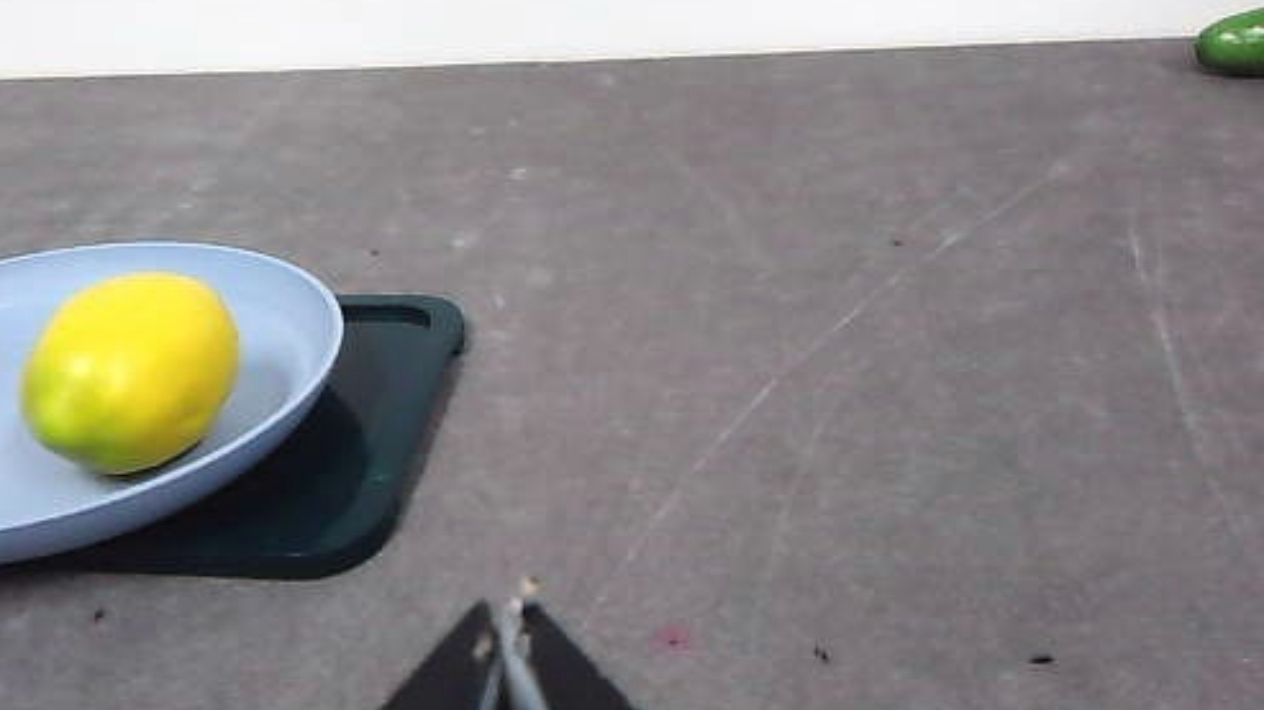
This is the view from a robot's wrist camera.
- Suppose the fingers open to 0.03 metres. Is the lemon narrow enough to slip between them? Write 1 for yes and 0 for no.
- 0
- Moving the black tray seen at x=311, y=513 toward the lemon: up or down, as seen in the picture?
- up
